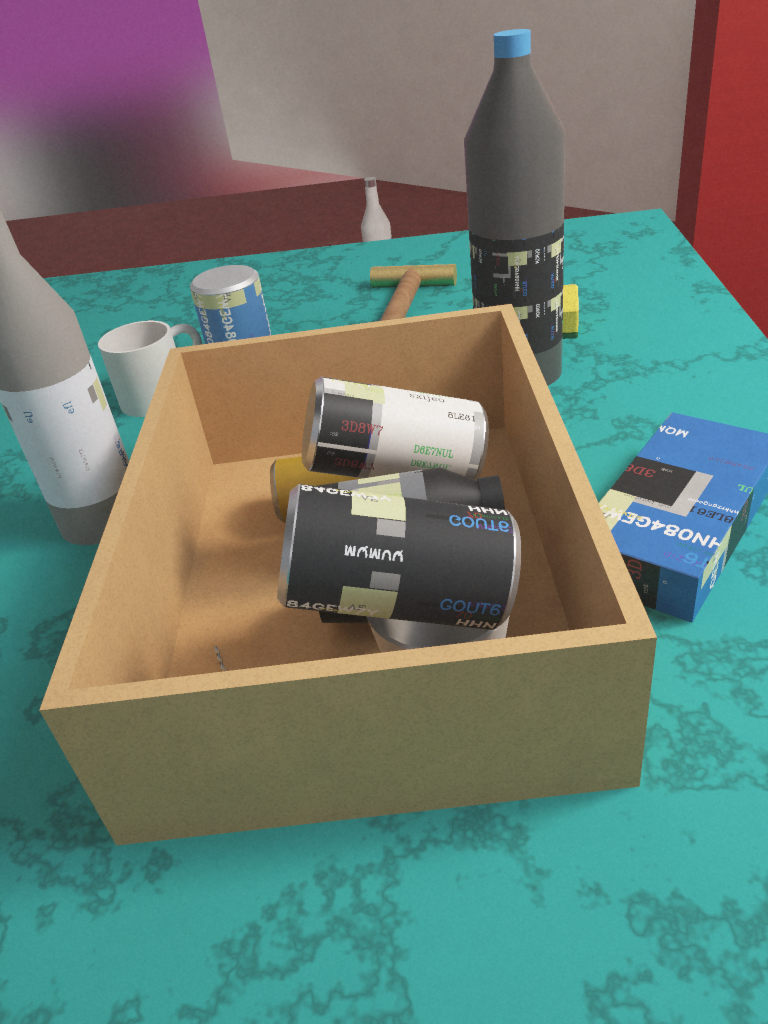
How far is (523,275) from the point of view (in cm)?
75.4

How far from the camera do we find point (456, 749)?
1.427ft

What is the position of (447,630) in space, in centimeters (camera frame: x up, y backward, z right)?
(-7.7, -53.6, 4.1)

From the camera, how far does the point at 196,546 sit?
2.240 ft

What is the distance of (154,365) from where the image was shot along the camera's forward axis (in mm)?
851

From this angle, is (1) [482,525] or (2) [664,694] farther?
(2) [664,694]

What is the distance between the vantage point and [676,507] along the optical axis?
58.9cm

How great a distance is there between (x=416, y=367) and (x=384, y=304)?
340 millimetres

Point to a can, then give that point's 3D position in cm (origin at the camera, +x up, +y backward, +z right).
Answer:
(390, 431), at (5.4, -55.1, 0.4)

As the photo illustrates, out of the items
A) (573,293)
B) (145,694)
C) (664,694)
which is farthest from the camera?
(573,293)

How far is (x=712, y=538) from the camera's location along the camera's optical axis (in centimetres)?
55.9

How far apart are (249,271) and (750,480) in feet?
1.798

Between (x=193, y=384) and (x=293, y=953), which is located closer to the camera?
(x=293, y=953)

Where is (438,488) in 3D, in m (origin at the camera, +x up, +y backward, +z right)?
(0.014, -0.488, 0.032)

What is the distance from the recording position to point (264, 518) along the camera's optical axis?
703 mm

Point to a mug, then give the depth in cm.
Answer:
(141,363), 84.3 cm

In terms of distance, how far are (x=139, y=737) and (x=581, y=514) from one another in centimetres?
26.9

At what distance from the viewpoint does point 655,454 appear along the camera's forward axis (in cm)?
64.4

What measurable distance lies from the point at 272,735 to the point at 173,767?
58mm
